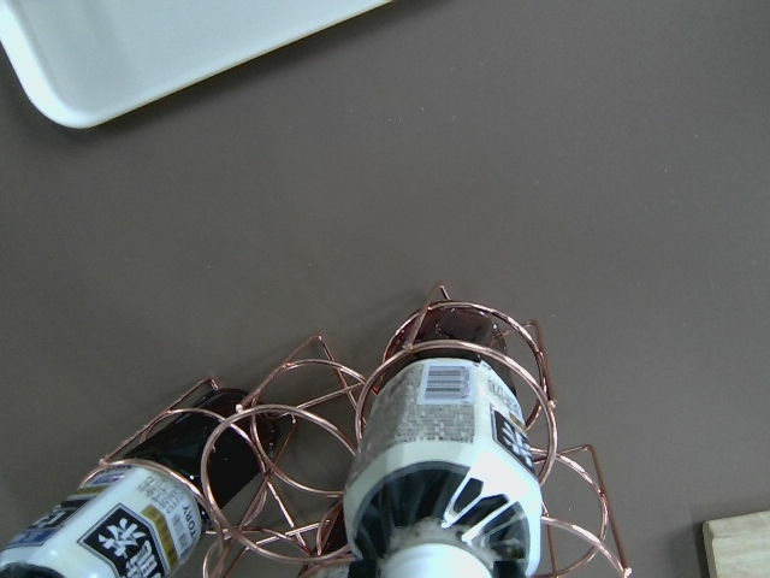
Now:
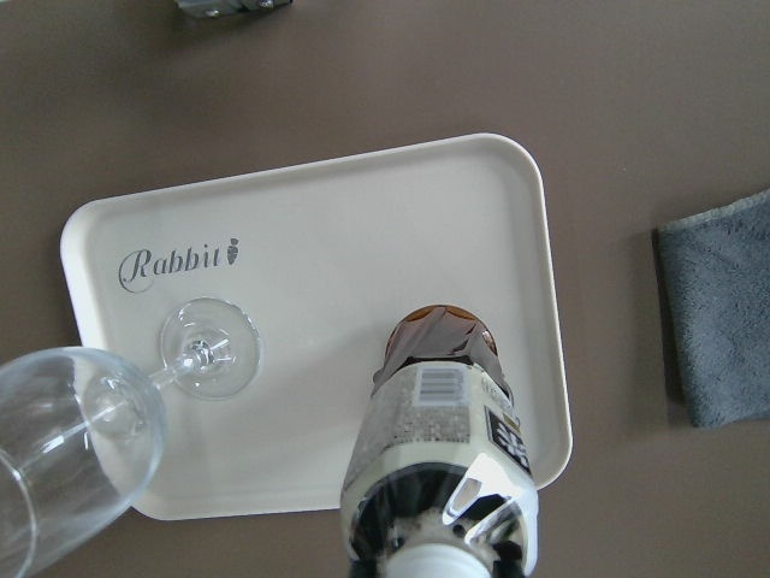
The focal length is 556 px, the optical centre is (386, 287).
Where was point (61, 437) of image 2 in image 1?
out of view
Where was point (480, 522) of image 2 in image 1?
moved
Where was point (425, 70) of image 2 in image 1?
out of view
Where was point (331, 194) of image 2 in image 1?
out of view
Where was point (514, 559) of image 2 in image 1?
on the gripper
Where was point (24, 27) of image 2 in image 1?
out of view
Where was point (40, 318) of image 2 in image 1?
out of view
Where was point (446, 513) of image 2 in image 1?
moved
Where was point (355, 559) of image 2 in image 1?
on the gripper
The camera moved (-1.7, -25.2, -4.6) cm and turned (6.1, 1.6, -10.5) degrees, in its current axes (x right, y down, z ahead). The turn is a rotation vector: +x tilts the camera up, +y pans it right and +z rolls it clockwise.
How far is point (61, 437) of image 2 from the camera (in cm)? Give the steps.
Match in image 1: out of view, so can't triangulate
Depth ≈ 19.1 cm
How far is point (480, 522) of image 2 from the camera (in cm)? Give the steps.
Match in image 1: it moved, so can't triangulate
Depth ≈ 12.4 cm
